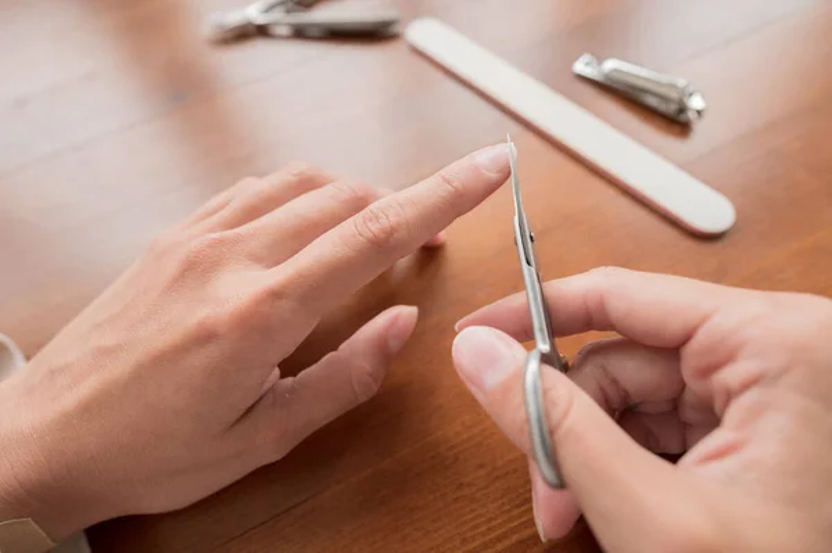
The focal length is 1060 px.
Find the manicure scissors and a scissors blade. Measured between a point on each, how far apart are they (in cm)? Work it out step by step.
Manicure scissors: at (541, 338), depth: about 26.8 cm
Scissors blade: at (519, 209), depth: about 28.8 cm
Offset in the image plane: about 3.4 cm
Depth offset = 28.8 - 26.8 = 2.0 cm
Distance = sqrt(offset in the image plane^2 + depth offset^2) = sqrt(3.4^2 + 2.0^2) = 3.9 cm
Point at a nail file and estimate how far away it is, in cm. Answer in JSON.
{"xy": [577, 132], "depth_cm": 40.2}
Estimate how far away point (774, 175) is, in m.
0.378
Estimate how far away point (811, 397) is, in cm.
26.1
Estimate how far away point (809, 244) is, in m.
0.355
